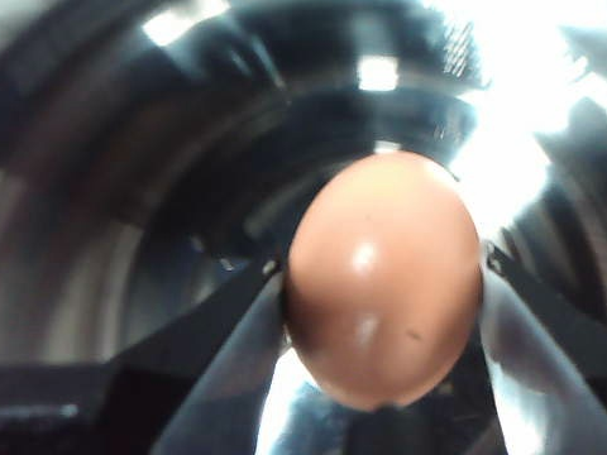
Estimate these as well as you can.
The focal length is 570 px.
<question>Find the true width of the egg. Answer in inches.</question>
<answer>approximately 1.6 in</answer>
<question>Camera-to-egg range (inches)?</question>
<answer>approximately 4.1 in</answer>
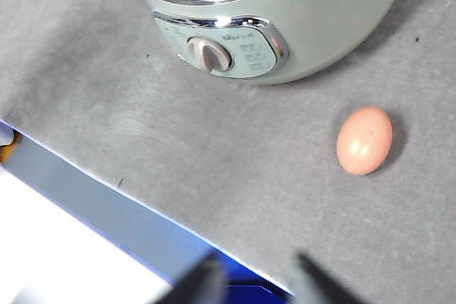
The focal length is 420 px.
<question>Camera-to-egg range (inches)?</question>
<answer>approximately 13.5 in</answer>
